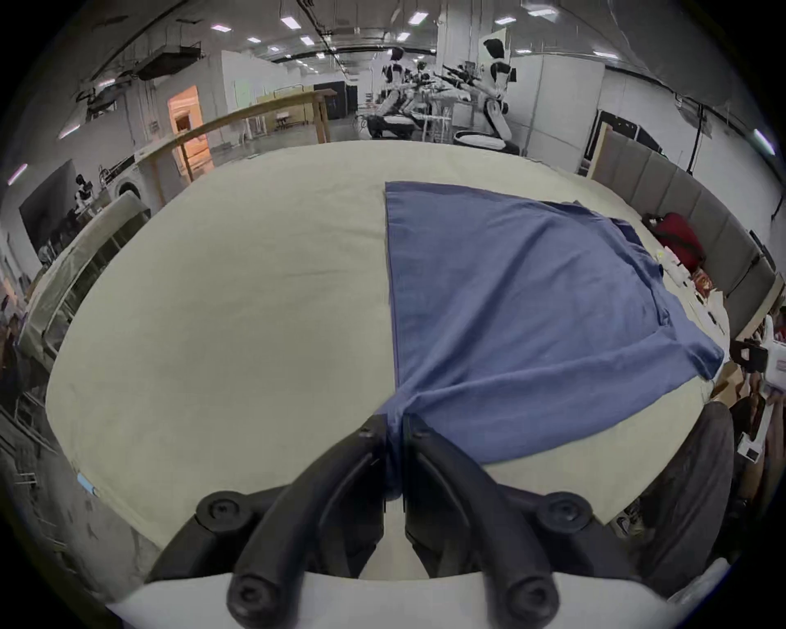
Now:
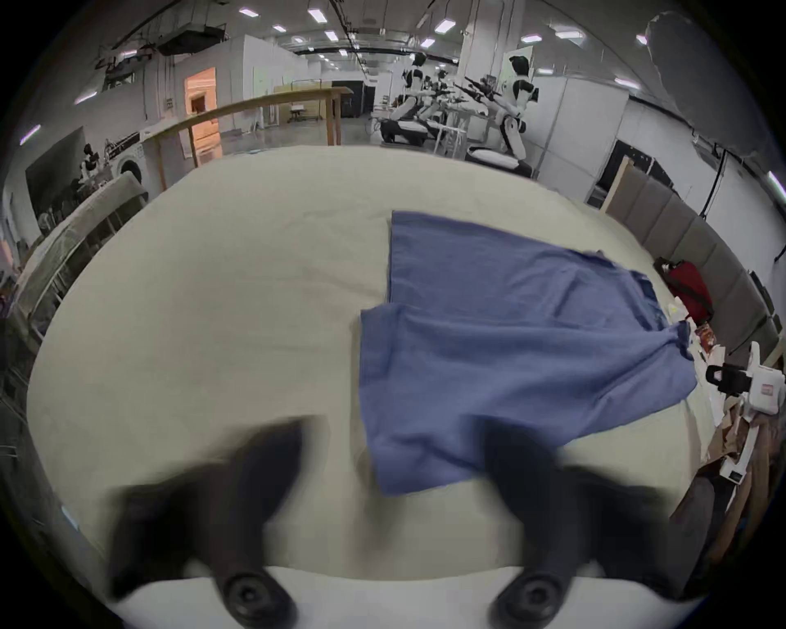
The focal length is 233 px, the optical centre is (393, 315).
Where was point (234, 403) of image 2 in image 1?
[270, 314]
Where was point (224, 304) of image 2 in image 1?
[255, 256]
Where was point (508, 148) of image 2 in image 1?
[494, 130]
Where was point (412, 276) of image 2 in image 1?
[406, 222]
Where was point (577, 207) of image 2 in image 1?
[559, 174]
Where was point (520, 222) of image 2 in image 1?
[500, 185]
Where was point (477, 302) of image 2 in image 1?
[460, 235]
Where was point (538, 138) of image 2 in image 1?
[523, 118]
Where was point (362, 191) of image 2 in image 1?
[358, 173]
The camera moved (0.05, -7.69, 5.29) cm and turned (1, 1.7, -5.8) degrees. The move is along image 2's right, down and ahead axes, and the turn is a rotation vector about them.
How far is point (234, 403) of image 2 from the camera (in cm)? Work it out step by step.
Match in image 1: (270, 314)
Lens distortion: too large to triangulate
Depth ≈ 14.4 cm
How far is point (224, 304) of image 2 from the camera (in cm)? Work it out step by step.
Match in image 1: (255, 256)
Lens distortion: too large to triangulate
Depth ≈ 20.2 cm
